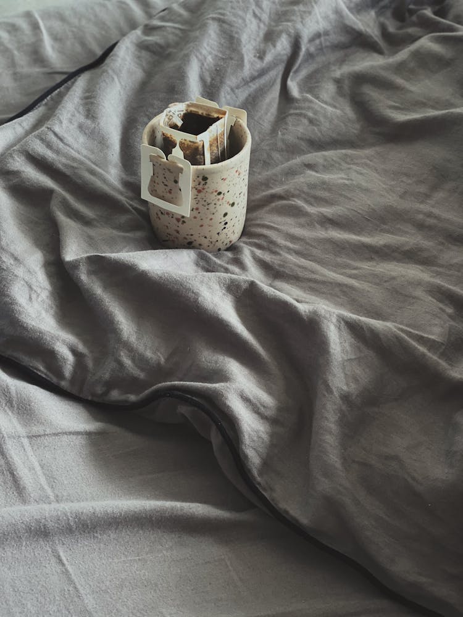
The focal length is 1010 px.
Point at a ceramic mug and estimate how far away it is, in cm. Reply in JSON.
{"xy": [197, 193], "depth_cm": 76.7}
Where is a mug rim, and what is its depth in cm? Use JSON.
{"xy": [212, 165], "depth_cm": 75.6}
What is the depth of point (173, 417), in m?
0.705
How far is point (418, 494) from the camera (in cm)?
64.5
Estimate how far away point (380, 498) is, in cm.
64.9
